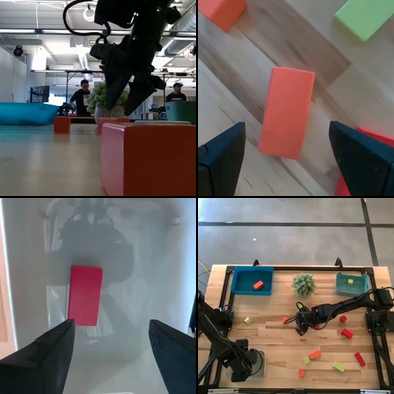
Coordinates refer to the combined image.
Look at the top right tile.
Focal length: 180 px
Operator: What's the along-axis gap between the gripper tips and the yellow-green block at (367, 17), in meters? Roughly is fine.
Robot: 0.04
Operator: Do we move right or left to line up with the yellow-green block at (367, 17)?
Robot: right
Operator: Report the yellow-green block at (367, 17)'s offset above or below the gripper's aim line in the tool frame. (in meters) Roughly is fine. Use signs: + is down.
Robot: -0.07
